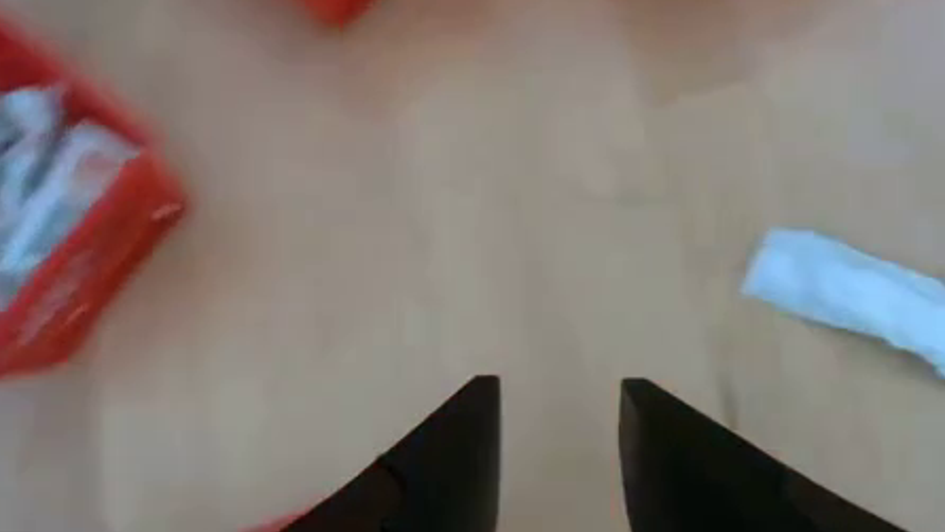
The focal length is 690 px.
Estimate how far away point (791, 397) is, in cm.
26.0
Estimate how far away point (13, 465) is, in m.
0.275
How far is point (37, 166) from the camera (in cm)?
25.5
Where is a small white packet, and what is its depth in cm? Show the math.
Position in the image: (821, 278)
Opposite edges: (863, 333), (894, 263)
Size in pixels = √((894 - 863)² + (333 - 263)²) = 77 px
True size ≈ 3.0 cm
Depth = focal length · true size / size in pixels = 690 · 3.0 / 77 = 26.9 cm
